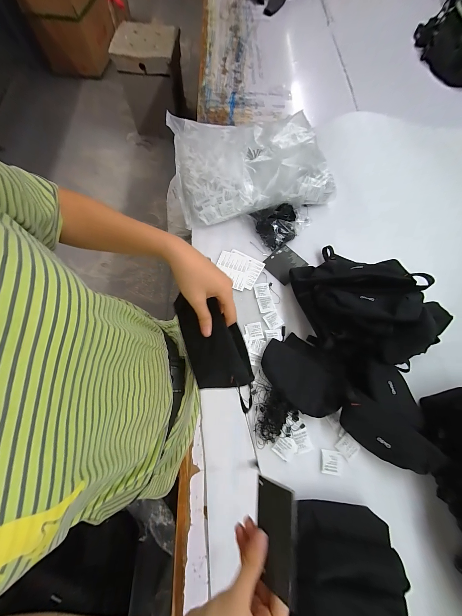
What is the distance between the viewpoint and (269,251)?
0.640 metres

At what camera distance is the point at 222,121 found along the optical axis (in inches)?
33.49

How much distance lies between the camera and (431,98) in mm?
1157

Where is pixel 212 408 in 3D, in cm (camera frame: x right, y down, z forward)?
(-3.9, 21.0, 49.0)

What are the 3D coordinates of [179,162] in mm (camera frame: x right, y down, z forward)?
(-153, -428, 691)

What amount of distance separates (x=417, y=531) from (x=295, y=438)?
27.5cm

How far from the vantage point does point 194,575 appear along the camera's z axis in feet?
1.321

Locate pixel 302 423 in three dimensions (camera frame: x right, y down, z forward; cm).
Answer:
(15.1, 24.3, 49.4)

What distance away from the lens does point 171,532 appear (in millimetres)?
551

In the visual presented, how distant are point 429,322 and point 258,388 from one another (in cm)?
34.8

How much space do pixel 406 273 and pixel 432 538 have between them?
0.508 meters

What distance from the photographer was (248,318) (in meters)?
0.568

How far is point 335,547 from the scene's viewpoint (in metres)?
0.385

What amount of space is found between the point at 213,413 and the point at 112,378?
0.300 metres

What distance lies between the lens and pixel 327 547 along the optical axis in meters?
0.386

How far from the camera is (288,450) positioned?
0.475 meters

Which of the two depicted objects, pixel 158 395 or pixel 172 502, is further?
pixel 172 502

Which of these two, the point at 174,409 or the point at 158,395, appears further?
the point at 174,409

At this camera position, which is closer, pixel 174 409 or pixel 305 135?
pixel 174 409

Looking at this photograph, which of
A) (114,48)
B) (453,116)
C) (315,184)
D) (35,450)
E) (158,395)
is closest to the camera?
(35,450)

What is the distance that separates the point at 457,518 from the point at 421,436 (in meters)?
0.179

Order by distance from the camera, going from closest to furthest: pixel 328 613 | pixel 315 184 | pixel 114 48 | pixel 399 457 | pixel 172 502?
1. pixel 328 613
2. pixel 399 457
3. pixel 172 502
4. pixel 315 184
5. pixel 114 48

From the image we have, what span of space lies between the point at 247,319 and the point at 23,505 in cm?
46.0
